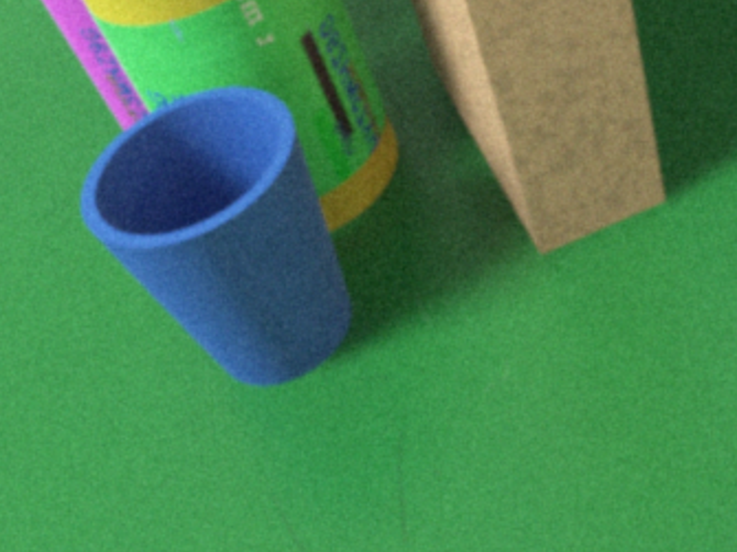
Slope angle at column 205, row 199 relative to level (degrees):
83
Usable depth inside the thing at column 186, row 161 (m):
0.064
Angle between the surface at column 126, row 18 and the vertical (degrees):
0
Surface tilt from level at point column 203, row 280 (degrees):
84
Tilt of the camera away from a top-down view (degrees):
45
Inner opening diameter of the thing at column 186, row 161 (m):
0.051
